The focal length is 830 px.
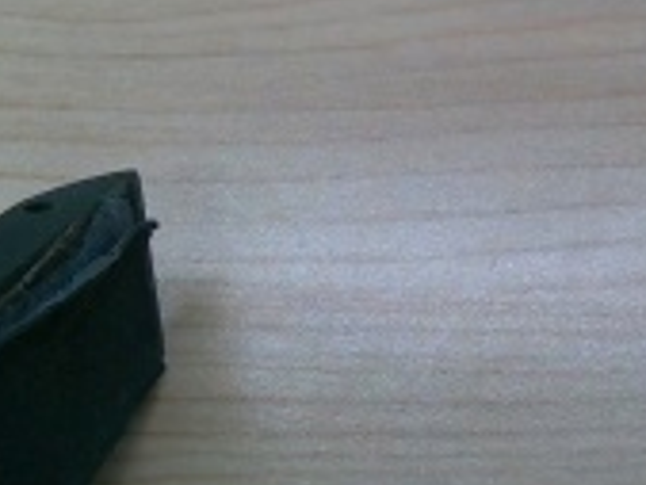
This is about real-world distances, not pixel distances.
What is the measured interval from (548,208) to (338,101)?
0.101 ft

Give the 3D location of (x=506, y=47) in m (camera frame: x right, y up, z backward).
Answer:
(0.024, 0.026, -0.107)

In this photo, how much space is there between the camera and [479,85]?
0.105 m

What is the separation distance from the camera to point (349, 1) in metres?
0.113

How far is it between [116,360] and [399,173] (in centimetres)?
4.0

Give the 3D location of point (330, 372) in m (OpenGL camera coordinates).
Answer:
(0.001, -0.014, -0.095)

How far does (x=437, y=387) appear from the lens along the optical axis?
3.63 inches

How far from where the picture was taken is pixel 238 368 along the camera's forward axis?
3.82 inches

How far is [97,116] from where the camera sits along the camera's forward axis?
4.45 inches

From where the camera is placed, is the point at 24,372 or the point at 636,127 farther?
the point at 636,127

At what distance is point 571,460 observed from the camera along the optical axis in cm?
8.7

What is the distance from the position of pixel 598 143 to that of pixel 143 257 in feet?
0.181

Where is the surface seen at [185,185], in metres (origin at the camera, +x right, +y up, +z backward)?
(-0.016, 0.007, -0.107)

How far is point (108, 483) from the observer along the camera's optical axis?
0.095 meters

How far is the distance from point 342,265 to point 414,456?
24 millimetres

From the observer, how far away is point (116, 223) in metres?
0.080

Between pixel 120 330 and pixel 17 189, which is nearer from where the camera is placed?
pixel 120 330

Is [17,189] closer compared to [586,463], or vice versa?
[586,463]

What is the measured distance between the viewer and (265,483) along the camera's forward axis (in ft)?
0.301
